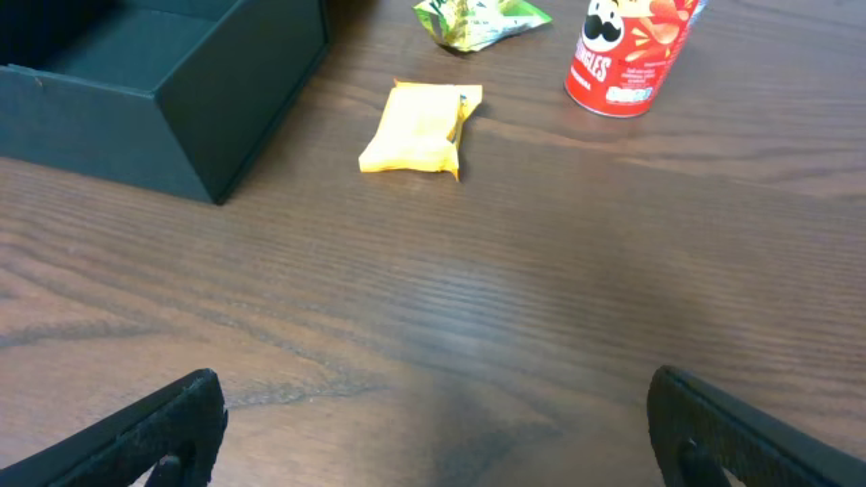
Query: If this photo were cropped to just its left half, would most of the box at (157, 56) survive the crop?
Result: yes
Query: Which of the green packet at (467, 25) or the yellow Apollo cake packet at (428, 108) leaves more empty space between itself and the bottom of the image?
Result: the green packet
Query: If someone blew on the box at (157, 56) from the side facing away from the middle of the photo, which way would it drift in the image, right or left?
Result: right
